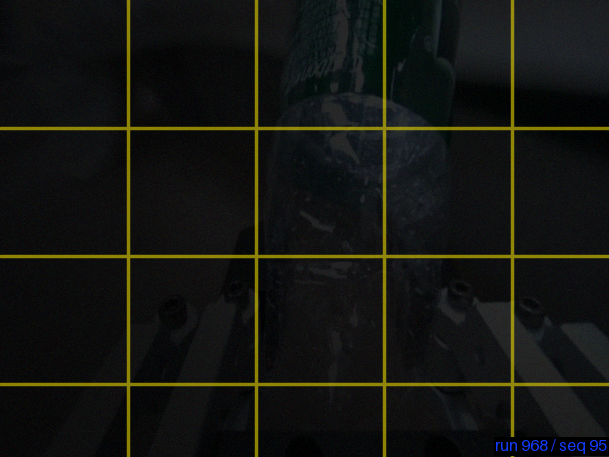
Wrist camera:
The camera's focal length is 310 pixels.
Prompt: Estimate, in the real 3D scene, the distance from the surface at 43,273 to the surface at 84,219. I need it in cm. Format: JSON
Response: {"result_cm": 10.3}

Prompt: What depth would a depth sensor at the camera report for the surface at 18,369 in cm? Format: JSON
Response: {"result_cm": 43.2}

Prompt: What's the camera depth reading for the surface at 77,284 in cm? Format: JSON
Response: {"result_cm": 51.2}

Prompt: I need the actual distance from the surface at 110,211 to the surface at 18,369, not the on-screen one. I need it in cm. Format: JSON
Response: {"result_cm": 25.2}

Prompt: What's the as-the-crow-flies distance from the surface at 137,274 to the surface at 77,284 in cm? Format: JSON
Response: {"result_cm": 11.0}

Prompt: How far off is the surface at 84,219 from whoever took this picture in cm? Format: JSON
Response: {"result_cm": 61.5}

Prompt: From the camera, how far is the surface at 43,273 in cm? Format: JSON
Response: {"result_cm": 54.4}

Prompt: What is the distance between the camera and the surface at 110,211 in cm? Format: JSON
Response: {"result_cm": 61.5}

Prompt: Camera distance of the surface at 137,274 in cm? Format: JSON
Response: {"result_cm": 49.9}

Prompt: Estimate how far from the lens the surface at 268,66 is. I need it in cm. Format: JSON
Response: {"result_cm": 59.4}

